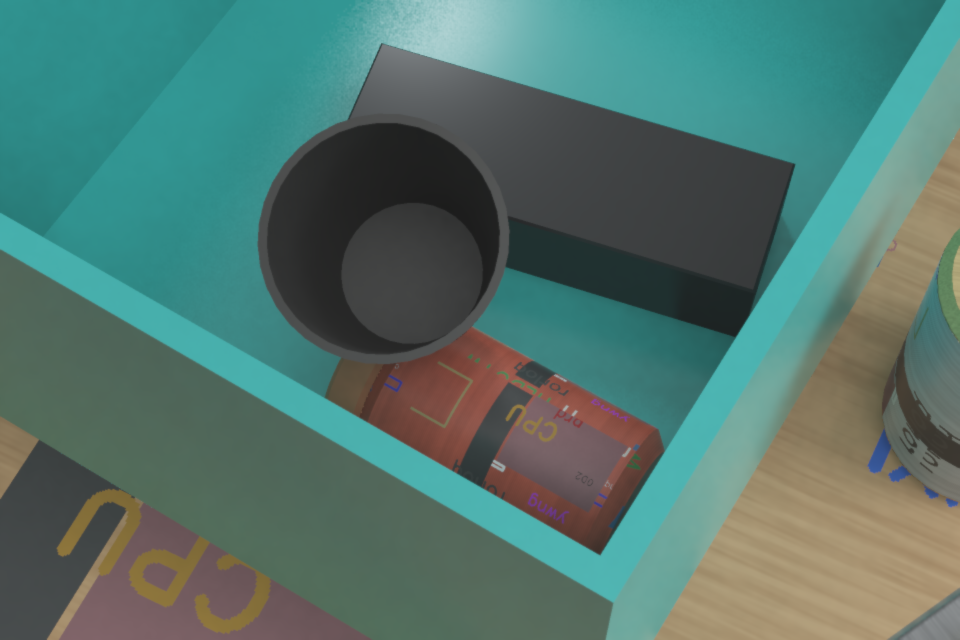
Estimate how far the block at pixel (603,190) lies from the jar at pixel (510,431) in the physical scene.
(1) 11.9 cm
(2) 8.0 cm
1
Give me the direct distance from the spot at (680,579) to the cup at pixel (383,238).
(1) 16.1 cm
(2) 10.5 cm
1
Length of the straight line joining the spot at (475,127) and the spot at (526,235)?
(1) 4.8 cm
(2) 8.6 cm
1
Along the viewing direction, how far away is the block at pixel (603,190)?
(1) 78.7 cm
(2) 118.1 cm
1
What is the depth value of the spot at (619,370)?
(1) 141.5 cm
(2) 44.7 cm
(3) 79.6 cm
3
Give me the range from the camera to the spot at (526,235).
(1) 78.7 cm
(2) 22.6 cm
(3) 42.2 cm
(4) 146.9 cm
1
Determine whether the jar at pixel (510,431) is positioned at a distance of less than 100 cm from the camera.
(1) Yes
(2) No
1
